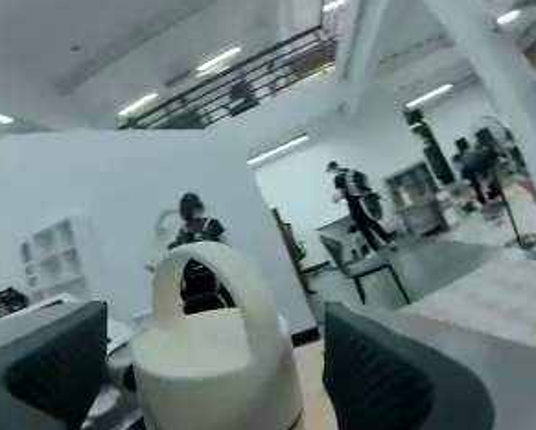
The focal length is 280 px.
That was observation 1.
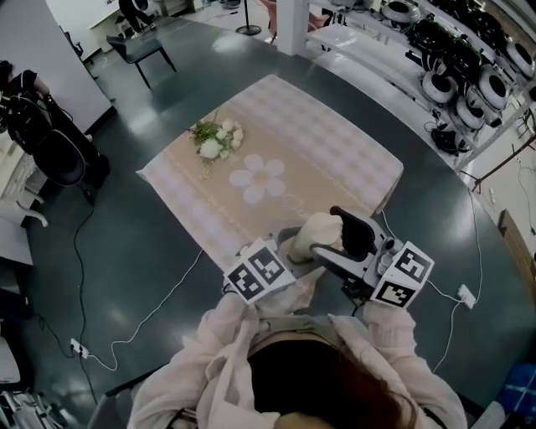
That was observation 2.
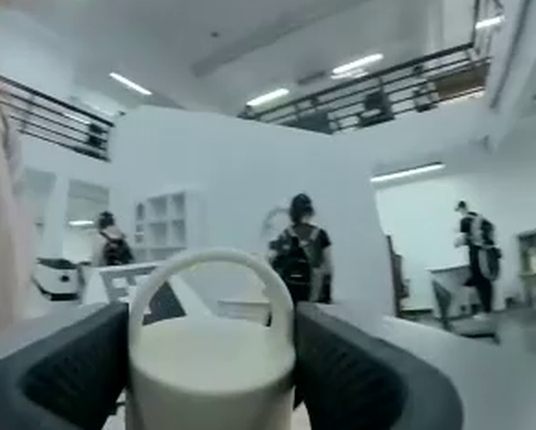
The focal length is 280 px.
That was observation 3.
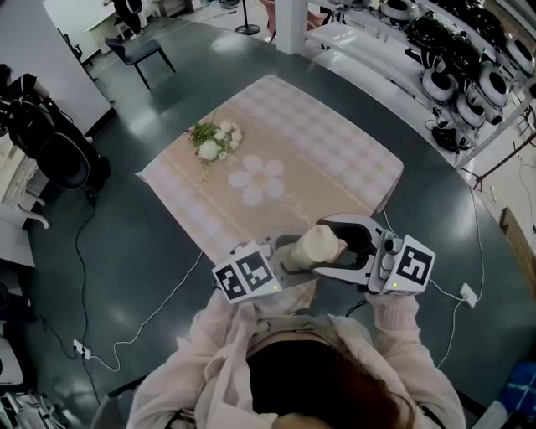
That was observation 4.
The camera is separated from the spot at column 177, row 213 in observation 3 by 10.5 feet.
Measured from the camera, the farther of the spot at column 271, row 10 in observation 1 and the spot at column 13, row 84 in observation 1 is the spot at column 271, row 10 in observation 1.
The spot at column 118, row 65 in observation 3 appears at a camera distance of 18.1 feet.
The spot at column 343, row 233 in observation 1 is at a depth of 16.7 feet.
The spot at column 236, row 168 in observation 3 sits 9.9 feet from the camera.
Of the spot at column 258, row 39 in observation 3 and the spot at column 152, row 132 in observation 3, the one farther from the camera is the spot at column 258, row 39 in observation 3.
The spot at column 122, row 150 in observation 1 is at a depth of 8.7 feet.
